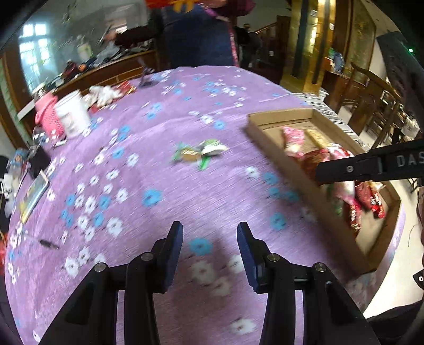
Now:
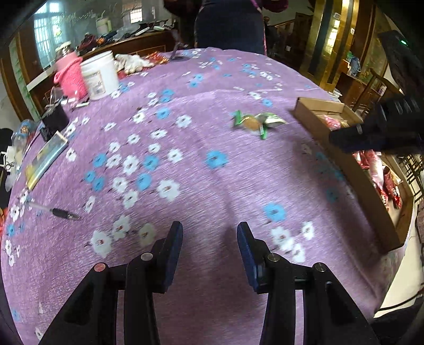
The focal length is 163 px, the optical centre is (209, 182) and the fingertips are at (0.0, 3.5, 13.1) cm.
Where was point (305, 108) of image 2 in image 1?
[254, 126]
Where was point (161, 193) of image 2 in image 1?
[110, 229]
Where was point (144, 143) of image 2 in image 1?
[101, 184]
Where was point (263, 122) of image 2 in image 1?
[199, 153]
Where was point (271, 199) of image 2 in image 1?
[198, 233]
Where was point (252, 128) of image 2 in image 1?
[192, 160]
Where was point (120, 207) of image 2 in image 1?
[83, 240]
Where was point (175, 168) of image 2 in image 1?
[121, 208]
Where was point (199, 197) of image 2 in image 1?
[135, 233]
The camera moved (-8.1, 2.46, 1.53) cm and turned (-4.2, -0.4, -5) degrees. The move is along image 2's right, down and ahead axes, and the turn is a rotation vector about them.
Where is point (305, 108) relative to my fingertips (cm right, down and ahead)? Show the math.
Same point in image 1: (254, 126)
Lens distortion: too large to triangulate
Depth ≈ 22.5 cm
Right of the camera ≈ 16.5 cm
Down from the camera ≈ -12.8 cm
Offset = (right, down, depth) - fingertips = (16.5, -12.8, 22.5) - (0.0, 3.5, 13.1) = (16.5, -16.3, 9.4) cm
If I closed now, would that point be between the fingertips? no
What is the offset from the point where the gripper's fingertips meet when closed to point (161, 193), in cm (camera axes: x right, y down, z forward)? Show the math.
Same point in image 1: (110, 229)
Lens distortion: too large to triangulate
Depth ≈ 16.2 cm
Right of the camera = (x - centre x) * depth / focal length = (161 - 209) * 16.2 / 163 = -4.8 cm
Down from the camera = (y - centre y) * depth / focal length = (193 - 182) * 16.2 / 163 = 1.1 cm
Offset = (right, down, depth) - fingertips = (-4.8, 1.1, 16.2) - (0.0, 3.5, 13.1) = (-4.8, -2.4, 3.1) cm
If I closed now, would that point be between the fingertips? no
